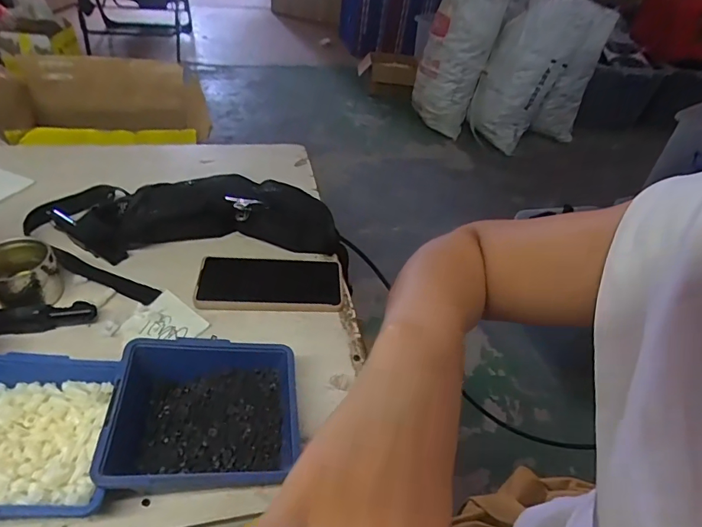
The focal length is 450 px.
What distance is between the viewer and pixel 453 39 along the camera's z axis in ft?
7.250

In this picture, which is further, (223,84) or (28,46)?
(223,84)

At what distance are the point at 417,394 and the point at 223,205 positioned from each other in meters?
0.399

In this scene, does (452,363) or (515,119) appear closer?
(452,363)

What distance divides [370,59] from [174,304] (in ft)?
6.638

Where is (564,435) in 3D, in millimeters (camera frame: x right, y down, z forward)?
(564, 453, 1184)

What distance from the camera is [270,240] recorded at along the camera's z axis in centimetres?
56.0

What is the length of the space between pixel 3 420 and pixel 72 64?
691 millimetres

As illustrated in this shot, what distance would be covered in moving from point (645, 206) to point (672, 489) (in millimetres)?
149

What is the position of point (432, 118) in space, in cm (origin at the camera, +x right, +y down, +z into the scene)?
(44.2, -78.3, 242.3)

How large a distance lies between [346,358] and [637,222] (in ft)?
0.967

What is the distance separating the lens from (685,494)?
196 millimetres

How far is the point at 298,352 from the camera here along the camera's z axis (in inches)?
18.05

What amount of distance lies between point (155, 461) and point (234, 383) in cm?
8.3

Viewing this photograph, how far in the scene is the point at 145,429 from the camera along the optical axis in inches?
14.26

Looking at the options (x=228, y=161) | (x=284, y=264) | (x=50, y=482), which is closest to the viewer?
(x=50, y=482)

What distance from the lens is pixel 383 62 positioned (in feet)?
7.763

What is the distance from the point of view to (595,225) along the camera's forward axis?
1.005ft

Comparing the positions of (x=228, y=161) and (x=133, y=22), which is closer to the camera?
(x=228, y=161)

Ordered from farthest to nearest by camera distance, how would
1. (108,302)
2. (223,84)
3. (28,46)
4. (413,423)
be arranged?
1. (223,84)
2. (28,46)
3. (108,302)
4. (413,423)

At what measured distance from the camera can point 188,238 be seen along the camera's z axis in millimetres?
547

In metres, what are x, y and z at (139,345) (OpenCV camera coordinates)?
(-0.176, 0.068, 0.373)

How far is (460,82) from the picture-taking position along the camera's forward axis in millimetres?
2524
